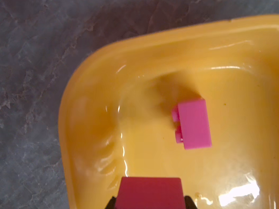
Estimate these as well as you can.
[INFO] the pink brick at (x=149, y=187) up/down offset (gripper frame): Up 1.0 cm.
